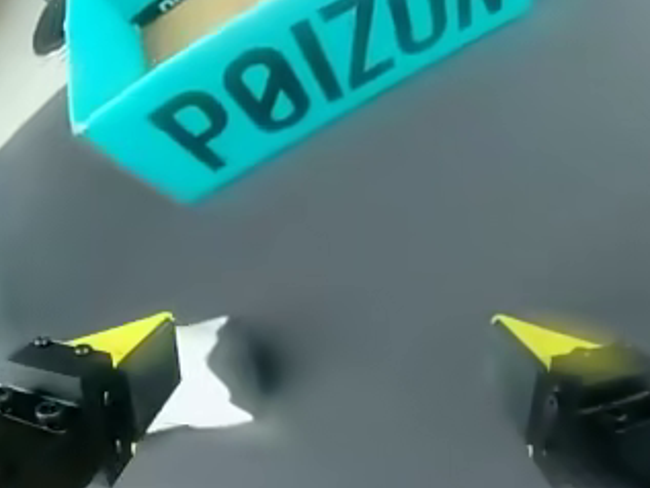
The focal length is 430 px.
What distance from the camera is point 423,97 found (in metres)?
0.366

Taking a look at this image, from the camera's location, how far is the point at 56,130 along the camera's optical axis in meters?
0.509

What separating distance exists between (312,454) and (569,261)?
0.254 meters

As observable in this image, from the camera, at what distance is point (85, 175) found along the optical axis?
0.467 metres

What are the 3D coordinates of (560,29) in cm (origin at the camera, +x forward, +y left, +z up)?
(33.9, -23.3, 20.0)

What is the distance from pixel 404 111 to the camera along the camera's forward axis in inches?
14.49

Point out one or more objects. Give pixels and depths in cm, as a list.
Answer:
- teal box (314,19): 26.6 cm

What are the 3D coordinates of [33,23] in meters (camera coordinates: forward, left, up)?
(2.042, 1.900, 1.302)

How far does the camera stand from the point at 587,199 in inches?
12.04

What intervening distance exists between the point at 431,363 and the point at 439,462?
8.1cm

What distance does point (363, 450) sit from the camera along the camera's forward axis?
316 mm

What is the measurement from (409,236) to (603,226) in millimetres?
163

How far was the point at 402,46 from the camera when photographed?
330 mm

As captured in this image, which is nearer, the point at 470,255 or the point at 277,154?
the point at 470,255

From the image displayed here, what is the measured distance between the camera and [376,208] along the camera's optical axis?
35.7 cm

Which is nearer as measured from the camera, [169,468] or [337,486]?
[337,486]

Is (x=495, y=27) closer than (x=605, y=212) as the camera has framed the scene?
No

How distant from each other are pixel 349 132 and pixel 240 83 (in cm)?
12.1
